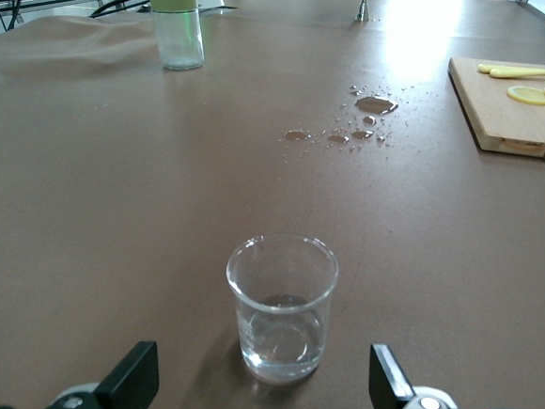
The move that takes the tool tip to the wooden cutting board located at (508, 125), in its own frame, is 25.0 cm to the right, 13.4 cm up and 24.3 cm forward.
